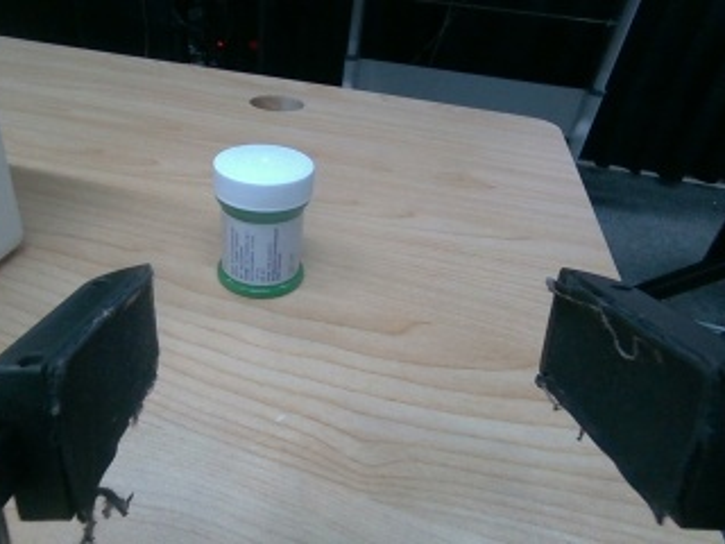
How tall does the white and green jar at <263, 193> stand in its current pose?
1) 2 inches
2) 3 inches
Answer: 1) 2 inches
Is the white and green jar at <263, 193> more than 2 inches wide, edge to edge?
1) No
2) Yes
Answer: 1) No
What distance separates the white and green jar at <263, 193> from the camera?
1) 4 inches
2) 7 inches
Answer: 2) 7 inches
